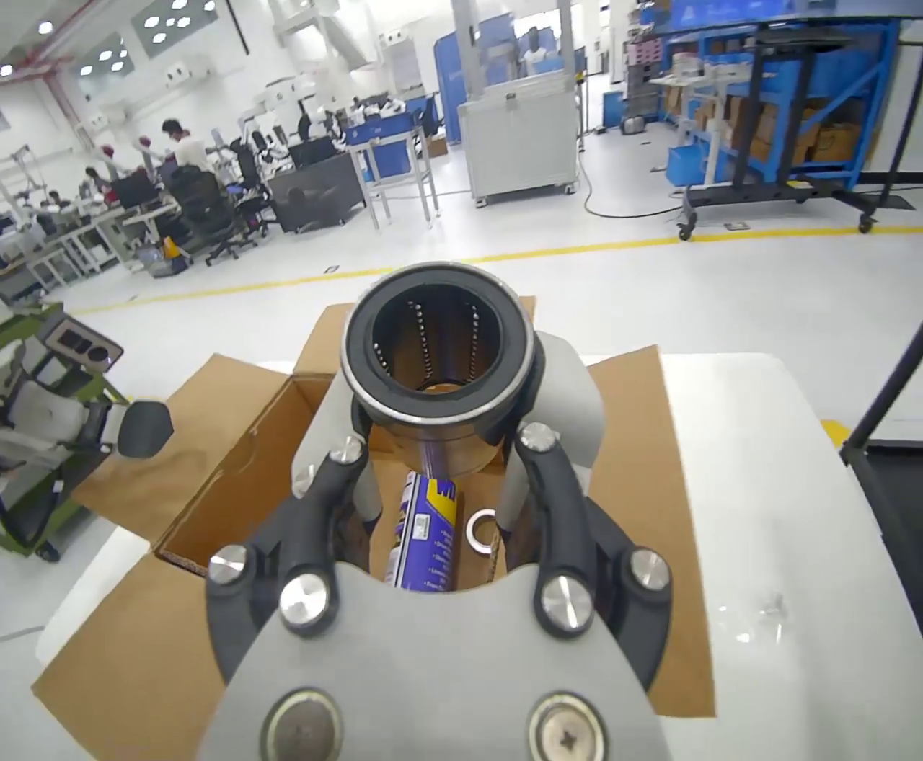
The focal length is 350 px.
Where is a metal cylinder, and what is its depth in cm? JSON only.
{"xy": [437, 352], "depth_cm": 12.3}
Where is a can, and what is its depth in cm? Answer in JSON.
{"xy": [424, 535], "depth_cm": 34.8}
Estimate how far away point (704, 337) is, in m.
1.369
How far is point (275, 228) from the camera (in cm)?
433.8
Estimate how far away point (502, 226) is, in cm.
291.0
